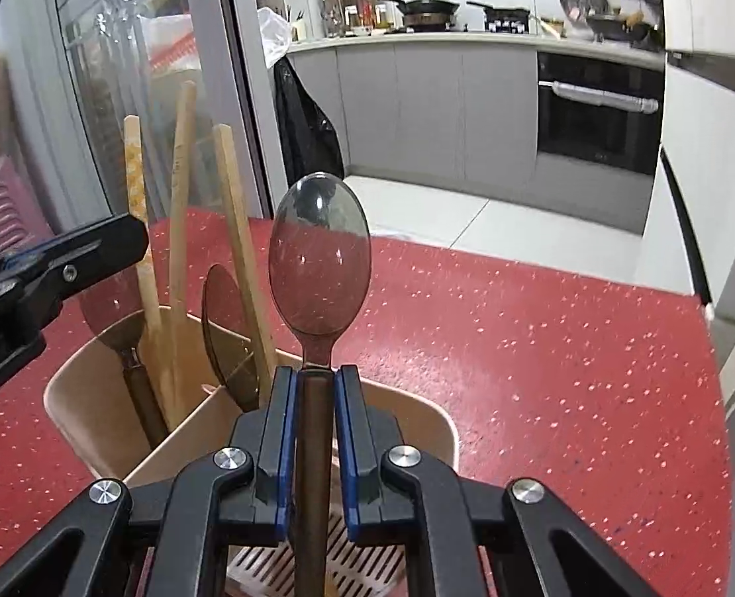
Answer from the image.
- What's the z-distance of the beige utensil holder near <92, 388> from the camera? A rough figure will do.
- 148 mm
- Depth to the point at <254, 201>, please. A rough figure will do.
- 565 mm
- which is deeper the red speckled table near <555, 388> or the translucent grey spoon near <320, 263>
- The red speckled table
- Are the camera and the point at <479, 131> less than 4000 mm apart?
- Yep
